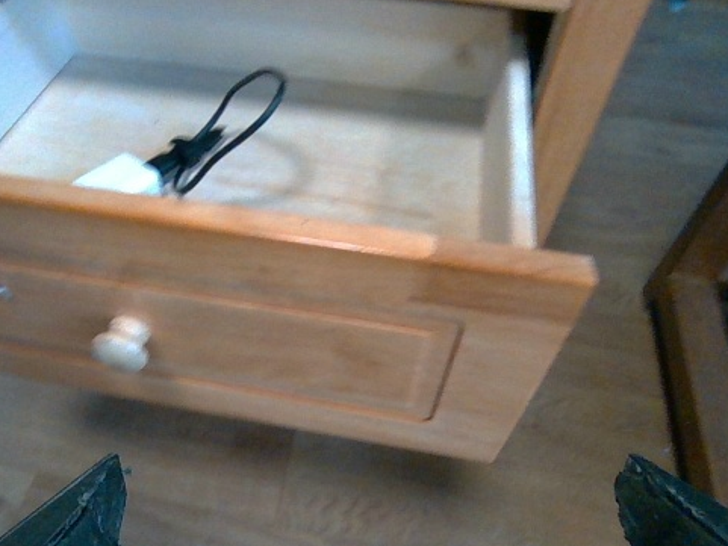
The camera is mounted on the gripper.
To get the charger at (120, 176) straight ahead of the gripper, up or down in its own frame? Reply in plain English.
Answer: In the tool frame, the vertical direction toward the charger at (120, 176) is down.
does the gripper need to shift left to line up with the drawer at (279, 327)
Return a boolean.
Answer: true
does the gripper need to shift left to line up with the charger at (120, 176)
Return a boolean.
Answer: true
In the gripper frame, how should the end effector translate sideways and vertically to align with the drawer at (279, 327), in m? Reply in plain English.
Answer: Aligning the claw with the drawer at (279, 327) in the gripper's frame takes 0.021 m left and 0.056 m down.
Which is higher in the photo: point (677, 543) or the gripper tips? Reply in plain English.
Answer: In the photo, the gripper tips appear higher than point (677, 543).
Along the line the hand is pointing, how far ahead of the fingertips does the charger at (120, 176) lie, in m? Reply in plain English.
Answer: Along the tool axis, the charger at (120, 176) sits beyond the tool tip by 0.299 m.
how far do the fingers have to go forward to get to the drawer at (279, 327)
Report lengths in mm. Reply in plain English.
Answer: Counting only the direction the gripper points, the drawer at (279, 327) is ahead of the jaw tips by 147 mm.
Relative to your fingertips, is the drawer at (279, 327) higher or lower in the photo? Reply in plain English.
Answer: The drawer at (279, 327) is higher in the photo.
